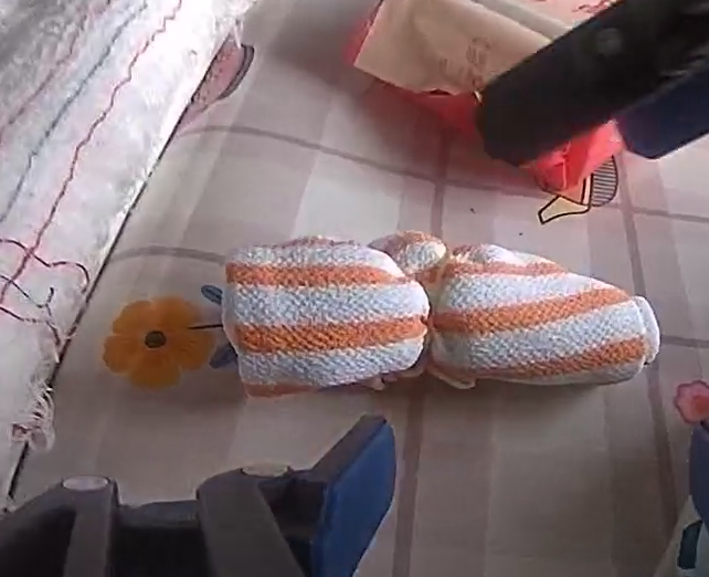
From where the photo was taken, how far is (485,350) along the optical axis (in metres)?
0.233

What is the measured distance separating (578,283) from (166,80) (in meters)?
0.175

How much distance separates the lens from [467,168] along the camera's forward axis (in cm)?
34.3

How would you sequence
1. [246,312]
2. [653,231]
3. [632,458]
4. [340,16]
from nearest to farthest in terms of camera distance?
[246,312], [632,458], [653,231], [340,16]

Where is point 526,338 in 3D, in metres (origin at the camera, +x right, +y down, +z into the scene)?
(0.049, 0.015, 0.233)

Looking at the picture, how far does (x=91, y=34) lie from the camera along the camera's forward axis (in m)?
0.290

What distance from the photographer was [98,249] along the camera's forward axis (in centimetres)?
25.1

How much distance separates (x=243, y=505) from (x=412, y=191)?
0.807 ft

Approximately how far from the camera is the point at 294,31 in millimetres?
400

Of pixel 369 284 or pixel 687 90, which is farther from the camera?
pixel 369 284

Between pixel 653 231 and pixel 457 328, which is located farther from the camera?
pixel 653 231

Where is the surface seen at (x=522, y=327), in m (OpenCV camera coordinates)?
(0.048, 0.011, 0.233)

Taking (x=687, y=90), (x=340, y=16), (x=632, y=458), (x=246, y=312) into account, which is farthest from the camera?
(x=340, y=16)

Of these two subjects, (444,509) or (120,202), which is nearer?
(444,509)

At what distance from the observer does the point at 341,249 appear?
234mm

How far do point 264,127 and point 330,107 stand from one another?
0.111 feet

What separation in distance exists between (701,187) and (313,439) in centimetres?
21.6

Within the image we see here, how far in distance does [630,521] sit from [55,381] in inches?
7.11

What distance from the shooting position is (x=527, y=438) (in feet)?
0.818

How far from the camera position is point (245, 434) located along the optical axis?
0.794 ft

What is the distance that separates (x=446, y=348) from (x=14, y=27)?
235 millimetres

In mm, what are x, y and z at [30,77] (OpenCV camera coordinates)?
(-115, -69, 264)

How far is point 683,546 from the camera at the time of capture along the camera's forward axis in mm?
207
